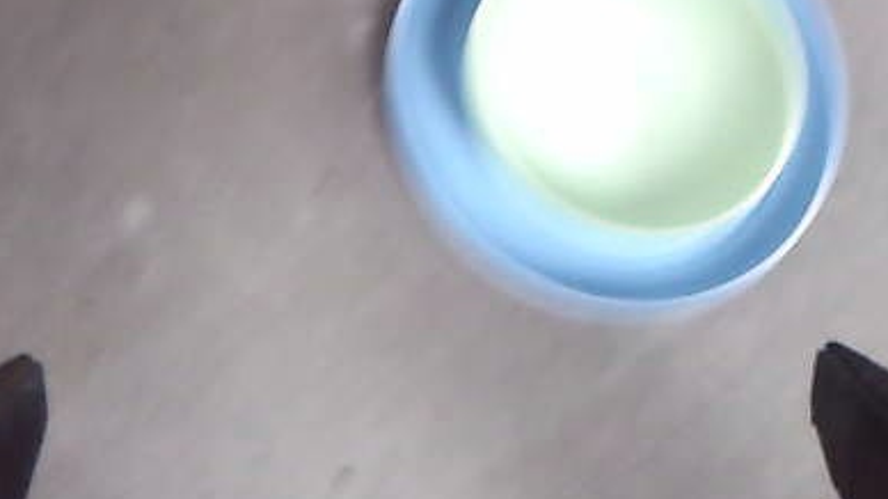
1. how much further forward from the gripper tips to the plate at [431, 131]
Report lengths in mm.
about 314 mm
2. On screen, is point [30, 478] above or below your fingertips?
below
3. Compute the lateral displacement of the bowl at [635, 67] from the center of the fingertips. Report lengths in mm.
right: 90 mm
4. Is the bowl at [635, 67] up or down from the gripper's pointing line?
down
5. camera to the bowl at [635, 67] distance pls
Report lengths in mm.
about 468 mm
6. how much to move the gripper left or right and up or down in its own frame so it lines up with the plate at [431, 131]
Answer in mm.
left: 2 mm, down: 87 mm
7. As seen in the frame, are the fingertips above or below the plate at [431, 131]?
below
